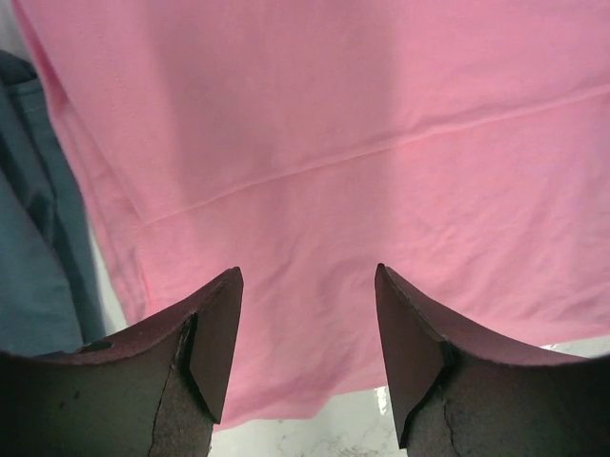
(1) how far do the fingers have to go forward to get to the pink cloth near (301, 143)
(Unit: centimeters) Number only.
Solution: 8.4
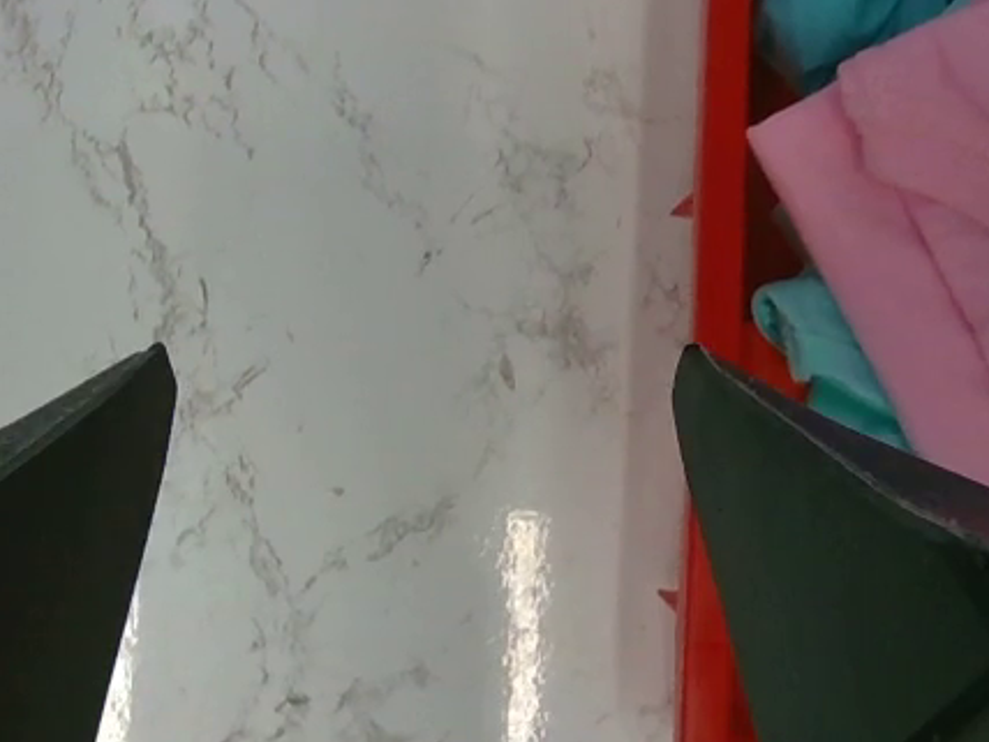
(2) how far do the fingers have to go forward to get to the pink cloth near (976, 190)
(Unit: centimeters) Number only.
Solution: 10.3
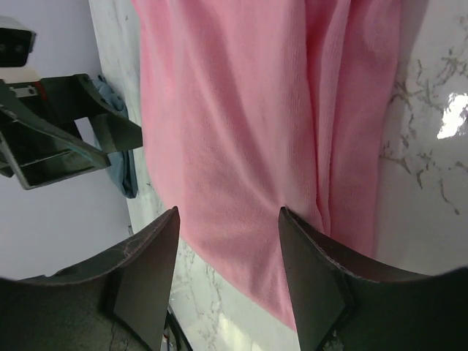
(3) how far do the fingers have to go forward to get to the pink cloth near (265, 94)
(Unit: centimeters) Number only.
Solution: 2.8
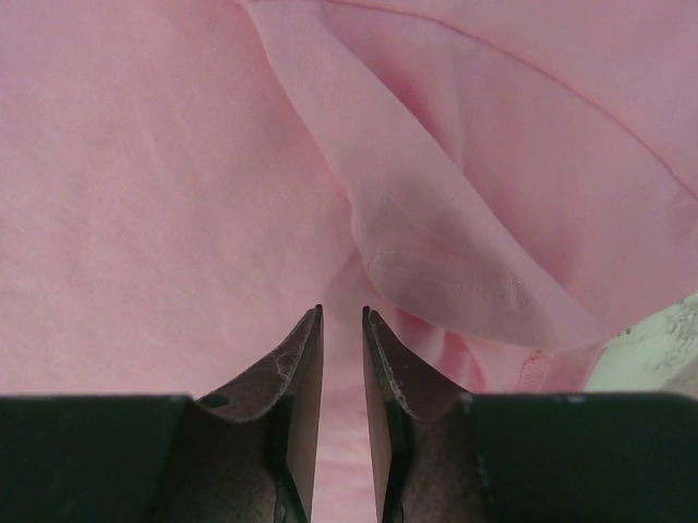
(4) how far do the fingers have to go forward to get to the pink cloth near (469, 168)
(Unit: centimeters) Number only.
Solution: 4.4
